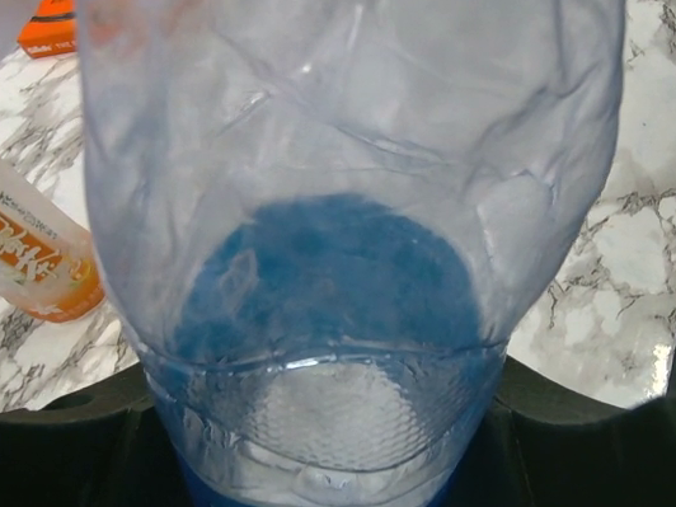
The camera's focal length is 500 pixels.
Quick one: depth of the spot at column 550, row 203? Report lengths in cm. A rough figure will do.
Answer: 30
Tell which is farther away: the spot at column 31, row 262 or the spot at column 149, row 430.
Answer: spot at column 31, row 262
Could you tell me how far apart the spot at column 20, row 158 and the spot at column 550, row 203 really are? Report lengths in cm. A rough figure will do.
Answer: 46
